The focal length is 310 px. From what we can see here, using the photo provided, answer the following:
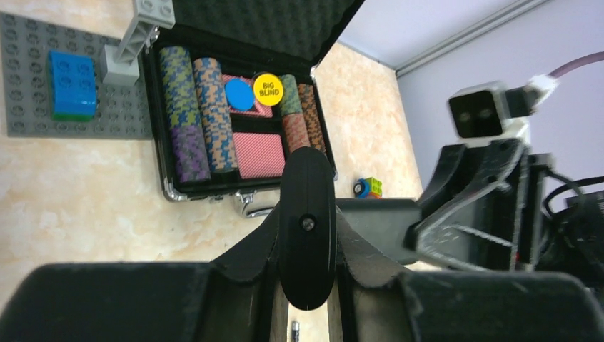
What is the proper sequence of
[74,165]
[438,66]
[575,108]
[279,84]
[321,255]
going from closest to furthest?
[321,255]
[74,165]
[279,84]
[575,108]
[438,66]

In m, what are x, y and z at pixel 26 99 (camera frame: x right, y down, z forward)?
(-0.269, -0.070, 0.303)

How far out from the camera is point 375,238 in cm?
17.1

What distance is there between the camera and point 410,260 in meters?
0.179

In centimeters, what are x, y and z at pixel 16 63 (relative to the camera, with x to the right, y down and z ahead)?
(-28.1, -10.6, 30.6)

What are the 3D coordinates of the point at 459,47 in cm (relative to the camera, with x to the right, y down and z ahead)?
(44.3, -34.7, 85.2)

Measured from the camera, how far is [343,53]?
748 millimetres

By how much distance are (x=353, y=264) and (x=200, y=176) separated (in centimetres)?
31.1

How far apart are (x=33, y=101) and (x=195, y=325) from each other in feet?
1.261

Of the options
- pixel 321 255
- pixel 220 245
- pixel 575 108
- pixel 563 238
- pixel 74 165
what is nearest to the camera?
pixel 321 255

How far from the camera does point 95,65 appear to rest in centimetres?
35.3

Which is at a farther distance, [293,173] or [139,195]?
[139,195]

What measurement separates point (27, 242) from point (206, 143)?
0.200m

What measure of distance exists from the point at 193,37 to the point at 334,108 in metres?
0.334

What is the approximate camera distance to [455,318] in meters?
0.036

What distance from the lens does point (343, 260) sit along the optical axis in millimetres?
89

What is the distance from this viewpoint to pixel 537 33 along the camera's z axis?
0.723 m

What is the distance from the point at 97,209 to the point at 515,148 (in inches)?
15.27

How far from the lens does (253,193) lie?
428mm

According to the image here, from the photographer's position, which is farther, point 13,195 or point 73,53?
point 73,53

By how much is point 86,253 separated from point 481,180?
1.191 feet

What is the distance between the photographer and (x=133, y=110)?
1.208 feet

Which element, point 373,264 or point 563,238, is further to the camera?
point 563,238
